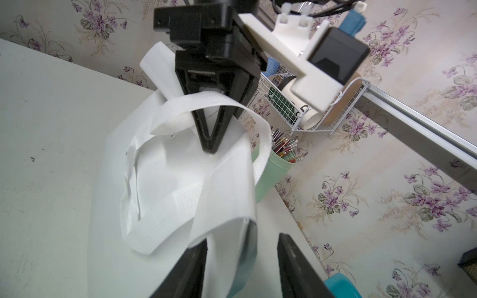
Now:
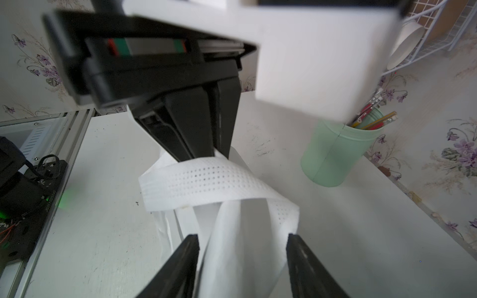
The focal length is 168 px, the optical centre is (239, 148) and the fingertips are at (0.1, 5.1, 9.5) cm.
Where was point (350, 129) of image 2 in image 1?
[277, 157]
